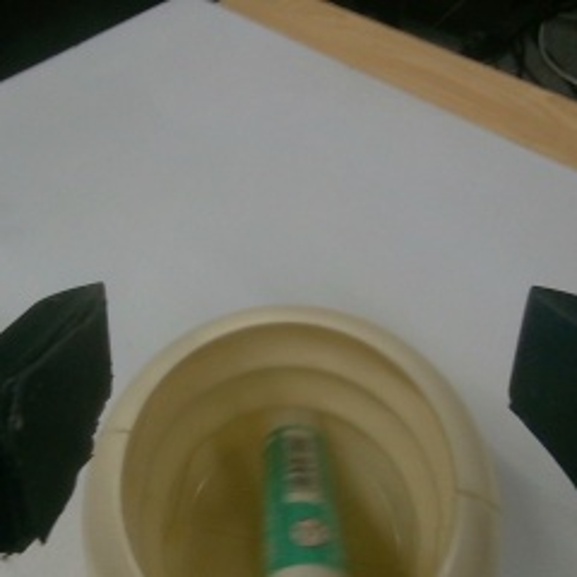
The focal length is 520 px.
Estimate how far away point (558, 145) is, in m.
0.358
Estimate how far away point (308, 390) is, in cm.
18.1
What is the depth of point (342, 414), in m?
0.183
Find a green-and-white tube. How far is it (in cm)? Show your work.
Position in the image: (304, 530)
Endpoints: (265, 495), (332, 495)
Apparent size = 332 - 265 = 67 px
Actual size ~ 2.1 cm
Distance from the camera = focal length * actual size / apparent size = 520 * 2.1 / 67 = 16.3 cm
